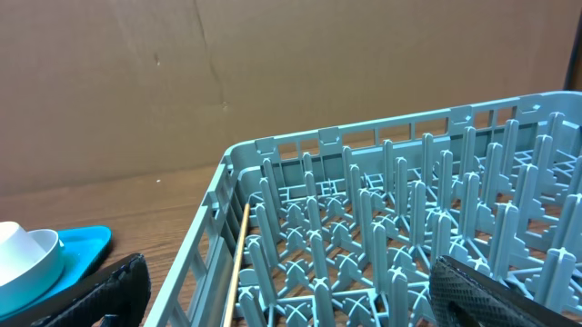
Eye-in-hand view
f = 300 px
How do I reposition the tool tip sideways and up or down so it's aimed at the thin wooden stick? 0.056 metres left, then 0.167 metres down
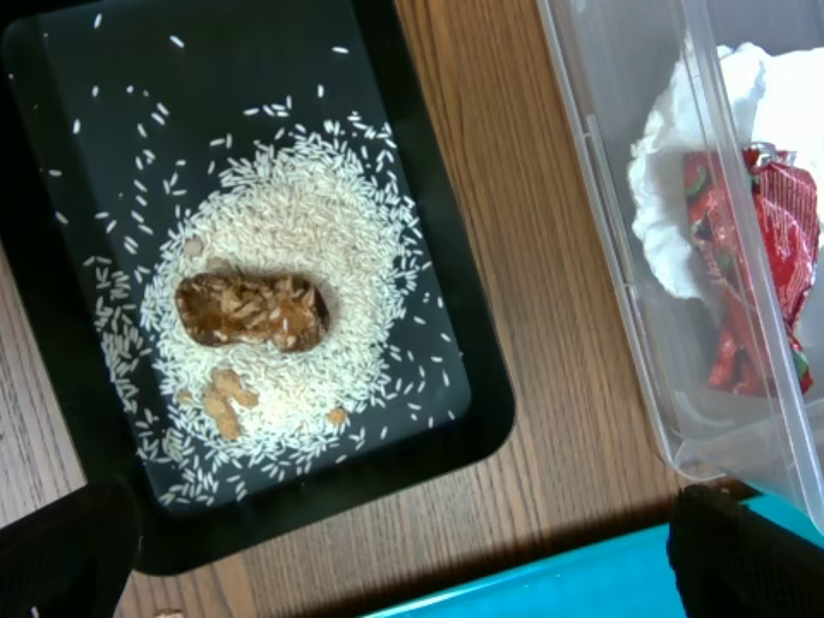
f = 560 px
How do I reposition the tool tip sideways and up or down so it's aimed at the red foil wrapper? 0.179 metres right, then 0.009 metres up
